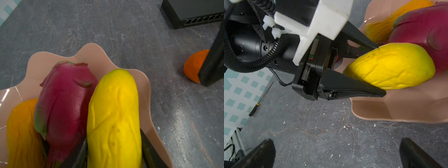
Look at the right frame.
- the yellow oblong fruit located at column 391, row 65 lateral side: right
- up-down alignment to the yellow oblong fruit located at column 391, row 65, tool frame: 32 millimetres up
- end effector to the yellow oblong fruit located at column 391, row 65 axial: 62 millimetres
